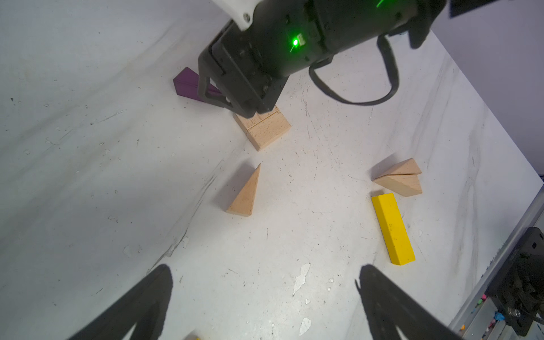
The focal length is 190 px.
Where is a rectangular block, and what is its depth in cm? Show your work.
Position in the image: (390, 218)
Endpoints: (382, 232), (404, 225)
Size in the image = √((404 − 382)² + (232 − 225)²) = 23 px
Physical size ≈ 3.3 cm
Depth = focal length × physical size / size in the image = 190 × 3.3 / 23 = 27.3 cm
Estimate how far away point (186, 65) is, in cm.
26.6
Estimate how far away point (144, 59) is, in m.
0.25
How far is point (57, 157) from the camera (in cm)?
19.7
